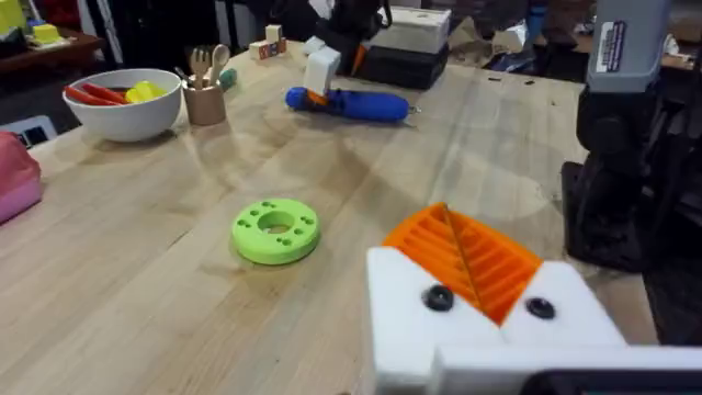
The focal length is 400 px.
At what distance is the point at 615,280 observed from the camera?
38.5cm

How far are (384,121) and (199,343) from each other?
45.3 centimetres

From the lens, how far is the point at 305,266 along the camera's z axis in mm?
391

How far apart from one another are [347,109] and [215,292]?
1.268ft

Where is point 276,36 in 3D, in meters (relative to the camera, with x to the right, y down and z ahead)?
(-0.164, -0.382, 0.925)

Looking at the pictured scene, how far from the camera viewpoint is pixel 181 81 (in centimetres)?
60.9

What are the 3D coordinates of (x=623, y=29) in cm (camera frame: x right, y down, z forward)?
(24.4, -15.3, 35.3)

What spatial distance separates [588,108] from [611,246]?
142 mm

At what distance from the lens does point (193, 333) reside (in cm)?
32.8

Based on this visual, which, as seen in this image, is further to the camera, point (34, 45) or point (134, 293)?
point (34, 45)

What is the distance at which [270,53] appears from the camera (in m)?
0.932

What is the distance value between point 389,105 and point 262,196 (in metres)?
0.268

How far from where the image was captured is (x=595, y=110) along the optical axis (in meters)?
0.384

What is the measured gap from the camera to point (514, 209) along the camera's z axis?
0.479 metres

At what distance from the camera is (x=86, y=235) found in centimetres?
41.9

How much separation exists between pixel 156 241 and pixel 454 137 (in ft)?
1.460

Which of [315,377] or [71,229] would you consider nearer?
[315,377]

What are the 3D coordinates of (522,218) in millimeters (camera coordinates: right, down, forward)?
(203, 20, 464)

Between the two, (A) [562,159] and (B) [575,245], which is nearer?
(B) [575,245]

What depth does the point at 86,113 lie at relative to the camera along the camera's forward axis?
1.715 feet

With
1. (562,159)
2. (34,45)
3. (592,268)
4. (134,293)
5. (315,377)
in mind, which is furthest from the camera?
(34,45)

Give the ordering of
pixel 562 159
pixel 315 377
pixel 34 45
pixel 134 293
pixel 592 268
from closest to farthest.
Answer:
pixel 315 377
pixel 134 293
pixel 592 268
pixel 562 159
pixel 34 45

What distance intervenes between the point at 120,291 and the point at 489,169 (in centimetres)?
46.1
